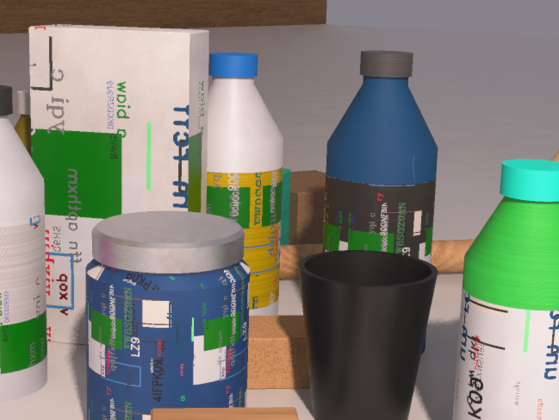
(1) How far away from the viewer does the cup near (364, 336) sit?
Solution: 49.5 centimetres
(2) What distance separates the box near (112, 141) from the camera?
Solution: 59.8 centimetres
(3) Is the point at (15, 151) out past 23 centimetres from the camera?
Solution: yes
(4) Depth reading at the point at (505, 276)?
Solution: 44.3 centimetres
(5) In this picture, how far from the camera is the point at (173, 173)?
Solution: 59.5 centimetres
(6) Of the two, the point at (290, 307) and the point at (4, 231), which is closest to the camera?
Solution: the point at (4, 231)
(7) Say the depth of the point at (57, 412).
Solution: 52.9 centimetres
